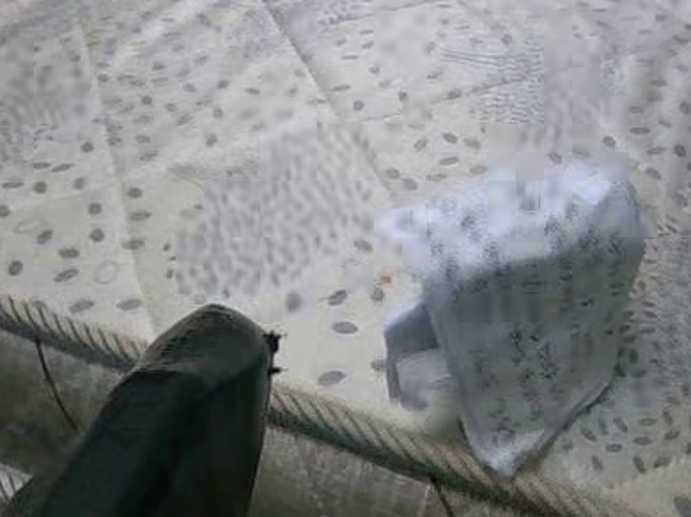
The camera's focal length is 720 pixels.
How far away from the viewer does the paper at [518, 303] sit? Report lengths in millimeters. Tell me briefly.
The paper at [518, 303] appears at a camera distance of 187mm.
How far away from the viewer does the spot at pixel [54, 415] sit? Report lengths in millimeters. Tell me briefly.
The spot at pixel [54, 415] appears at a camera distance of 262mm.
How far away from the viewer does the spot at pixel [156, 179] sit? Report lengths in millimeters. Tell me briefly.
The spot at pixel [156, 179] appears at a camera distance of 323mm.
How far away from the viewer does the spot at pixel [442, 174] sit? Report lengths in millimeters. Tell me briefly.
The spot at pixel [442, 174] appears at a camera distance of 303mm.
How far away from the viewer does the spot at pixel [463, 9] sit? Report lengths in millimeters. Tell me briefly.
The spot at pixel [463, 9] appears at a camera distance of 415mm.
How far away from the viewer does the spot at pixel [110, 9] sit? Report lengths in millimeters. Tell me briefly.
The spot at pixel [110, 9] appears at a camera distance of 455mm.
